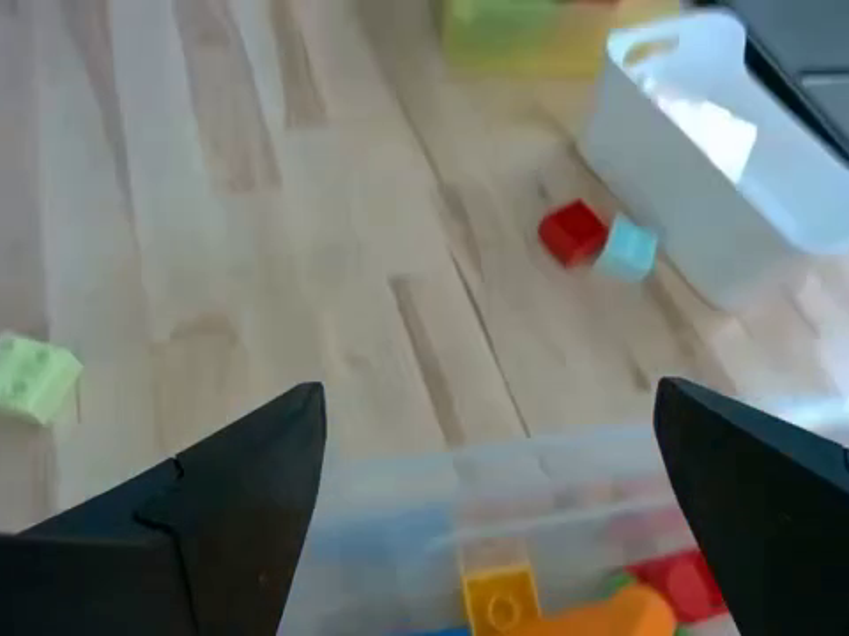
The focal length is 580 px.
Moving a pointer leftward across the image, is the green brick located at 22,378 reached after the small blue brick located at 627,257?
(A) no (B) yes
B
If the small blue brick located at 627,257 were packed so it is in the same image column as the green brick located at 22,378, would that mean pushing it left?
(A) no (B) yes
B
